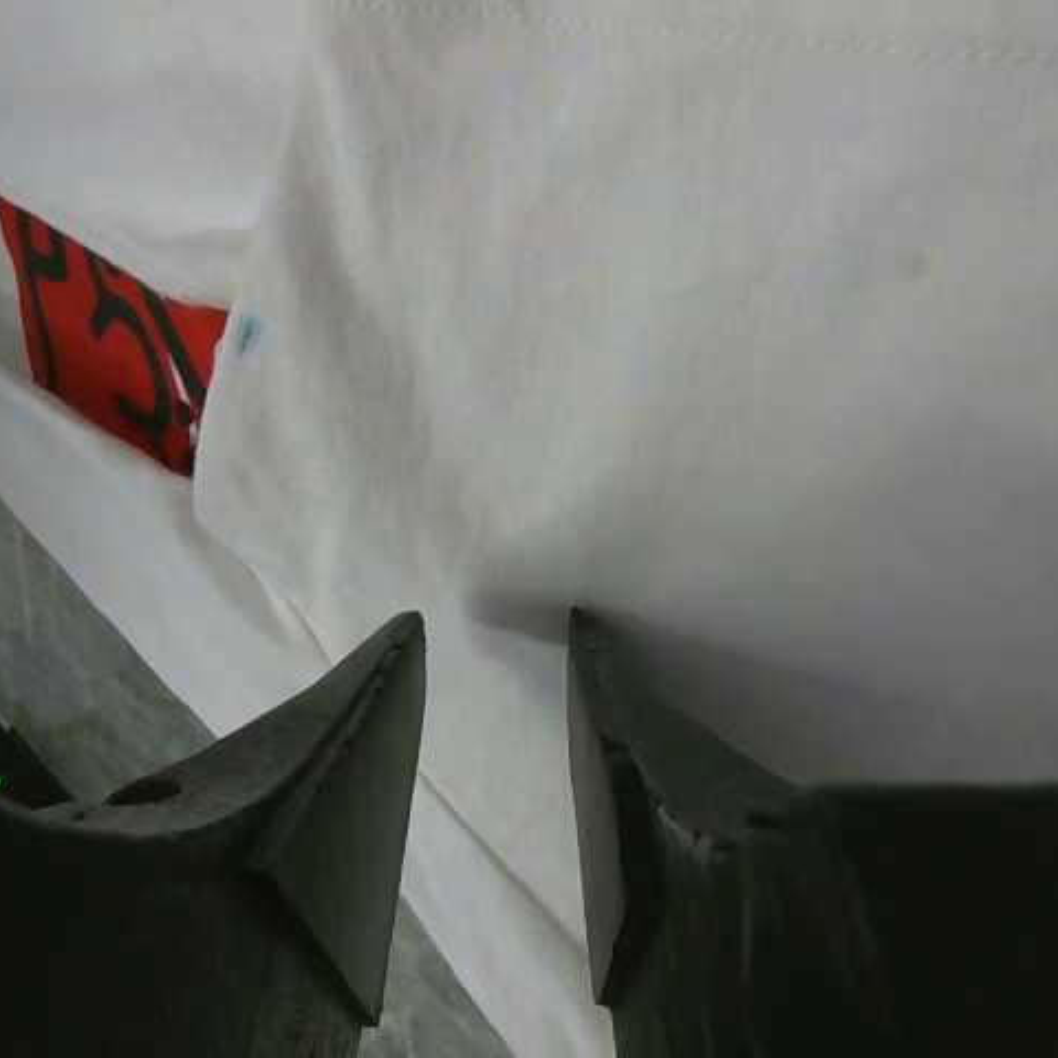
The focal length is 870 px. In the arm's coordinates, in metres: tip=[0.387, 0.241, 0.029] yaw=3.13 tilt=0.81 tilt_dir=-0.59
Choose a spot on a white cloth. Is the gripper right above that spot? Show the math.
White cloth: at (763, 331)
Where the gripper would land: (521, 615)
Gap right in the picture: about 0.039 m
Gap up in the picture: about 0.056 m
Picture right, in the arm's axes = (cos(yaw), sin(yaw)) = (cos(3.13), sin(3.13)) = (-1.000, 0.012)
Picture up, in the arm's axes = (-sin(yaw), cos(yaw)) = (-0.012, -1.000)
Move = gap right * picture right + gap up * picture up = 0.039 * (-1.000, 0.012) + 0.056 * (-0.012, -1.000) = (-0.040, -0.056) m
Goal = tip + move = (0.387, 0.241) + (-0.040, -0.056) = (0.347, 0.185) m
Length of the move = sqrt((-0.040)^2 + (-0.056)^2) = 0.069 m
Lined up (within 0.02 m)? 0.069 >= 0.02, so no
